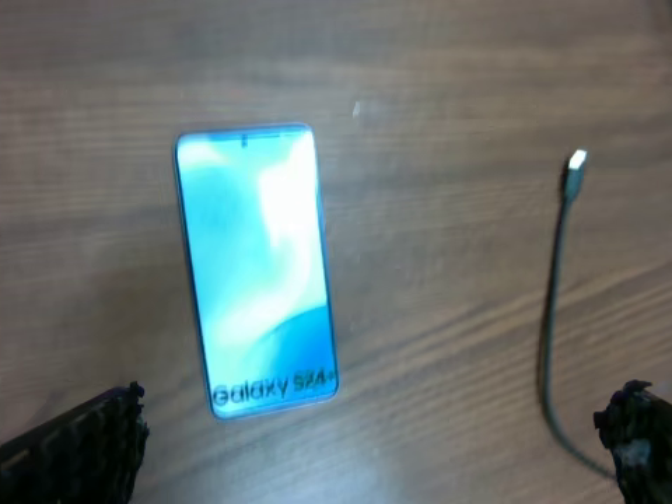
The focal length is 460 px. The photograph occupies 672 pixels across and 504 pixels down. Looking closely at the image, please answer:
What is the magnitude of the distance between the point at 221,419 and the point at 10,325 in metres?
0.12

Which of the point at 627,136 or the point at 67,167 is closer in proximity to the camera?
the point at 67,167

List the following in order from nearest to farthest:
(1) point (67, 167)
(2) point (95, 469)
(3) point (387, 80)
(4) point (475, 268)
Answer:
(2) point (95, 469), (1) point (67, 167), (3) point (387, 80), (4) point (475, 268)

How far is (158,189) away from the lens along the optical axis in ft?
0.83

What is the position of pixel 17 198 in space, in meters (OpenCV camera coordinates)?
(-0.162, -0.027, 0.239)

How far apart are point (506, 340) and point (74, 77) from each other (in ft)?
0.98

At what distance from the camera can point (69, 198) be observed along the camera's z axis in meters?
0.24

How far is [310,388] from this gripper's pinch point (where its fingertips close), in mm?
179

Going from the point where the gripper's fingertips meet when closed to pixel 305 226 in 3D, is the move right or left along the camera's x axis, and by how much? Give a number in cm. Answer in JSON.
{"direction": "left", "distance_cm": 2.1}

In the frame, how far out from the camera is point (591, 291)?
1.035 ft

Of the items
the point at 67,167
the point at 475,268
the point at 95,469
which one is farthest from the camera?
the point at 475,268

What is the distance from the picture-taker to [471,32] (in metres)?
0.28

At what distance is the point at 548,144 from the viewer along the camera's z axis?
0.984 feet

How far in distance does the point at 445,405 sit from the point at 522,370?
0.200ft

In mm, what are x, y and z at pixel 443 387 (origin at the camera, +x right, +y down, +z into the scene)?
(71, 89, 296)

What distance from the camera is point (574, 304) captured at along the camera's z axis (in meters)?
0.31

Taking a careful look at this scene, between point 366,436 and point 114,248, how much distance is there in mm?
186

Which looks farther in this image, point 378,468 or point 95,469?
point 378,468

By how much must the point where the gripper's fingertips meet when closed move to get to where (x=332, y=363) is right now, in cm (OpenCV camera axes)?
(-0.6, 3.2, 17.4)

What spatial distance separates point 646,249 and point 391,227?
201 millimetres

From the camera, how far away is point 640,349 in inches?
12.93

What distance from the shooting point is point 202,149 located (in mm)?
248

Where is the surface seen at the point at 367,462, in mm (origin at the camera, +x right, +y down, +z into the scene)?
(20, 135, 289)

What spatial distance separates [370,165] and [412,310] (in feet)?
0.31

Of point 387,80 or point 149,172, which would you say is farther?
point 387,80

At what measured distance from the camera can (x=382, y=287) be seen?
28.3 centimetres

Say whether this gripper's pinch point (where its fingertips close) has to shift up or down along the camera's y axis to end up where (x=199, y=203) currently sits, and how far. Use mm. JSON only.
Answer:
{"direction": "up", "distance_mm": 60}
